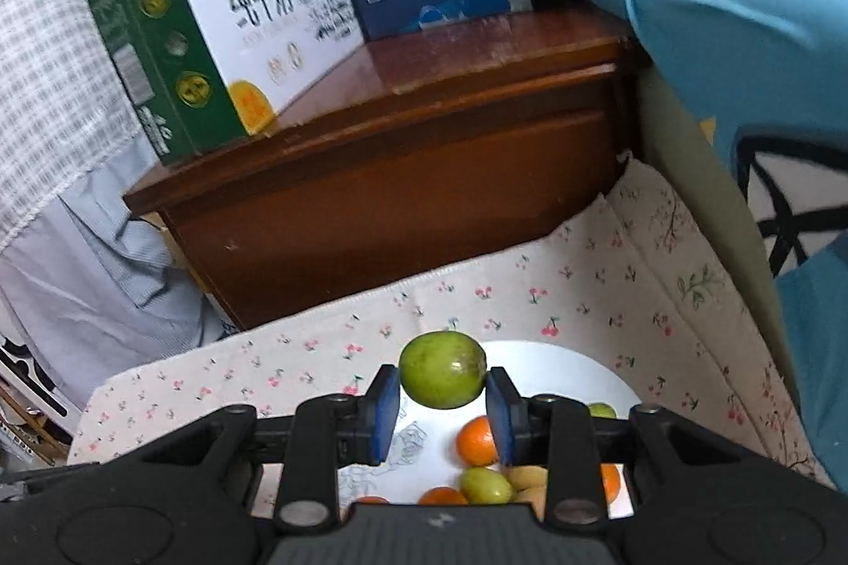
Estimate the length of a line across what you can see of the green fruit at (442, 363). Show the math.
Physical size ≈ 2.5 cm
Endpoints: (439, 331), (447, 408)
Size in the image = sqrt((447 - 439)^2 + (408 - 331)^2) = 77 px
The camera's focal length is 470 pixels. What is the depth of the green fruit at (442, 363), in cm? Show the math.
Depth = focal length * physical size / size in the image = 470 * 2.5 / 77 = 15.3 cm
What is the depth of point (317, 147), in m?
0.345
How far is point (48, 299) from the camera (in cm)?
52.8
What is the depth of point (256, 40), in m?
0.354
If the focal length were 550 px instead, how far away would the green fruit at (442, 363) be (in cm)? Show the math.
Depth = focal length * physical size / size in the image = 550 * 2.5 / 77 = 17.9 cm
